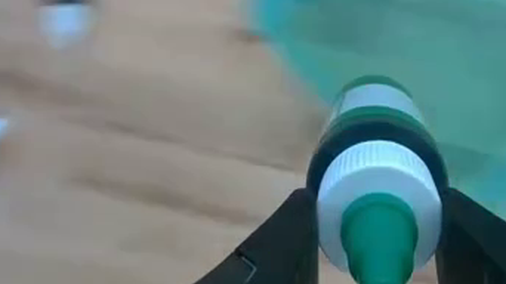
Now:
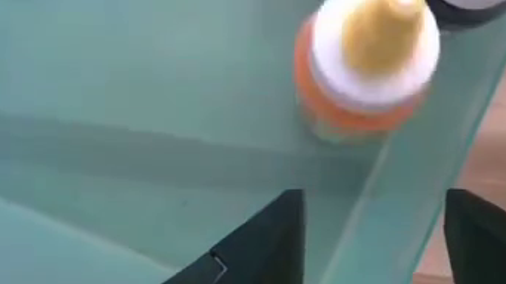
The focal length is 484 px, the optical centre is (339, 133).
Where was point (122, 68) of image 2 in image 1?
[433, 106]
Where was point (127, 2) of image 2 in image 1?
[441, 68]
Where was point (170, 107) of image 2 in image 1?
[458, 130]
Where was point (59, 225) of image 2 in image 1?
hidden
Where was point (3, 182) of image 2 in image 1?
hidden
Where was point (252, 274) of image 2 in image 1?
on the gripper
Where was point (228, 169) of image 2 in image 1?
[487, 169]
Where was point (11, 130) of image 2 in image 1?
hidden
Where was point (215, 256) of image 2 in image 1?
on the gripper
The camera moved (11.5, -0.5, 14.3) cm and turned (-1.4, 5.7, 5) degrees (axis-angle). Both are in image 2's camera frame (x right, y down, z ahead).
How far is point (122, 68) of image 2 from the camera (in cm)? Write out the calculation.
In image 1: (433, 106)
Lens distortion: small
Corrected for the turn = (433, 106) rotated by (1.4, -5.7, -5) degrees = (381, 89)
Disparity in x = 381 − 122 = 259 px
Pixels from centre = 381 − 339 = 42 px
Depth = (focal length × move right − pixels from centre × move ahead) ÷ disparity = (484 × 11.5 − 42 × 14.3) ÷ 259 = (5566 − 600.6) ÷ 259 = 4965.4 ÷ 259 = 19.2 cm
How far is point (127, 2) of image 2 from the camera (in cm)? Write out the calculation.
In image 1: (441, 68)
Lens distortion: small
Corrected for the turn = (441, 68) rotated by (1.4, -5.7, -5) degrees = (385, 51)
Disparity in x = 385 − 127 = 258 px
Pixels from centre = 385 − 339 = 46 px
Depth = (focal length × move right − pixels from centre × move ahead) ÷ disparity = (484 × 11.5 − 46 × 14.3) ÷ 258 = (5566 − 657.8) ÷ 258 = 4908.2 ÷ 258 = 19.0 cm
